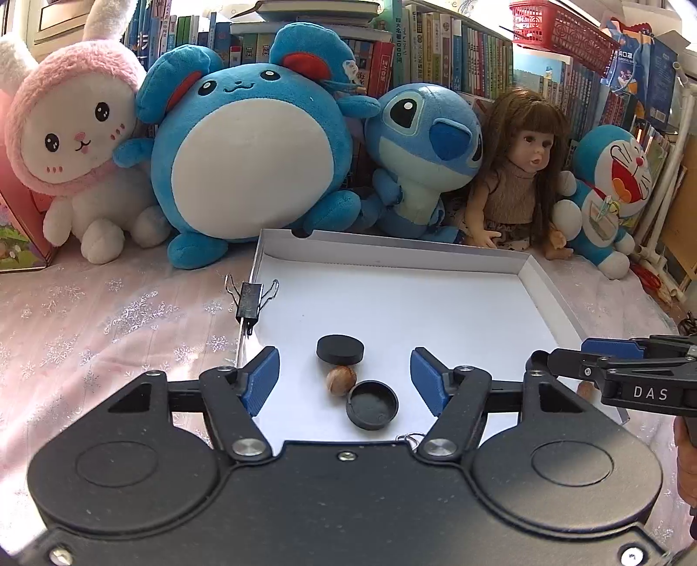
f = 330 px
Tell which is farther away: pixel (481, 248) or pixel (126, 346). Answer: It's pixel (481, 248).
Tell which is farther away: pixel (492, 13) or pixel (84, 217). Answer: It's pixel (492, 13).
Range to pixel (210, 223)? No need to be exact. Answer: 27 centimeters or so.
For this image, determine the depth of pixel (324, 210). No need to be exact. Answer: 31 centimeters or so.
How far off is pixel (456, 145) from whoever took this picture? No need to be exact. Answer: I'd say 30 centimeters.
